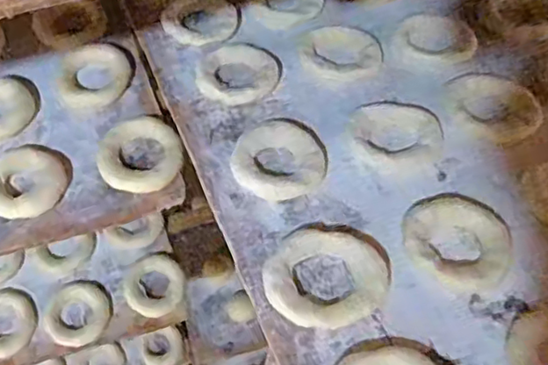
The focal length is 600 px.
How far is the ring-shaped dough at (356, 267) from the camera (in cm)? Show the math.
Edge pixels: (261, 277), (390, 277)
Actual span ≈ 7.5 cm
Apparent span = 390 - 261 = 129 px
Depth = focal length × actual span / apparent span = 600 × 7.5 / 129 = 34.9 cm
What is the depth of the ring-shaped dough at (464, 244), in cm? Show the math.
Edge pixels: (404, 244), (512, 244)
Actual span ≈ 6.5 cm
Apparent span = 512 - 404 = 108 px
Depth = focal length × actual span / apparent span = 600 × 6.5 / 108 = 36.1 cm
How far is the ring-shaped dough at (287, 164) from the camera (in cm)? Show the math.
Edge pixels: (229, 162), (327, 162)
Actual span ≈ 6.5 cm
Apparent span = 327 - 229 = 98 px
Depth = focal length × actual span / apparent span = 600 × 6.5 / 98 = 39.8 cm
